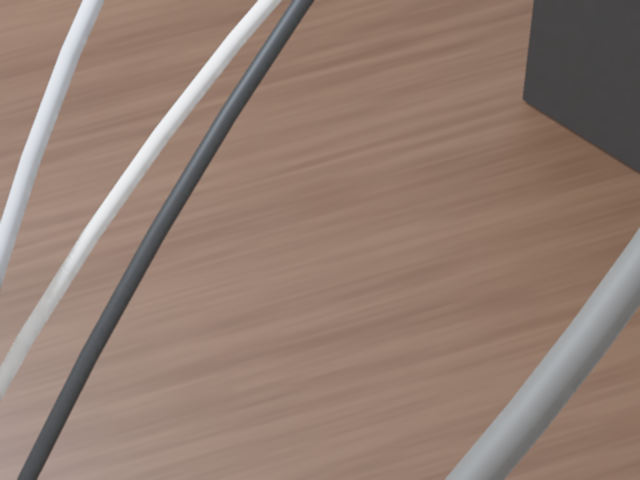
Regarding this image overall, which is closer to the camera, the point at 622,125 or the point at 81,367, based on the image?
the point at 81,367

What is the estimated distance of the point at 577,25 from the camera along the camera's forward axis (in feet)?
2.627

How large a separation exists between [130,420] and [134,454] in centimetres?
1.3

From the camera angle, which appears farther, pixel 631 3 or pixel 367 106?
pixel 367 106

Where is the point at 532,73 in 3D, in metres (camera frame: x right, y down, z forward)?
(0.076, -0.059, 0.839)

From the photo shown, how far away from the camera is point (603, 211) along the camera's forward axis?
83.1cm

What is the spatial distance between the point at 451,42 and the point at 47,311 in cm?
34.5

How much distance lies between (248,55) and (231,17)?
0.019m

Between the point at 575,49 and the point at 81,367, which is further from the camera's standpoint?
the point at 575,49

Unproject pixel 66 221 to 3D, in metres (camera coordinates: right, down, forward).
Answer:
(-0.089, -0.007, 0.830)

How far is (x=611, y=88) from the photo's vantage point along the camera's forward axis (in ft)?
2.668

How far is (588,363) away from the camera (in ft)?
1.980

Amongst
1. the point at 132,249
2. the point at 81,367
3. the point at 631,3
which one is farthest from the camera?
the point at 132,249

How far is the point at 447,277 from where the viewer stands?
817 mm

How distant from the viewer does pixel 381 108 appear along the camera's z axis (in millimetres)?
856

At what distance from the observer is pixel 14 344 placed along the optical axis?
0.561 m

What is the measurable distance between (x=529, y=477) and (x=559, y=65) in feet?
0.486

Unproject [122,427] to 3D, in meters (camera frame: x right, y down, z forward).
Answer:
(-0.066, 0.062, 0.786)

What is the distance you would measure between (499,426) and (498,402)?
189mm

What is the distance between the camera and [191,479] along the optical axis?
0.775m

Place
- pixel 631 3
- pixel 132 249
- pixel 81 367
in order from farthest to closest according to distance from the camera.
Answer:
pixel 132 249
pixel 631 3
pixel 81 367

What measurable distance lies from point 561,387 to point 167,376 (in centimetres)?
22.5

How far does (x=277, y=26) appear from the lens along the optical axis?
517 millimetres
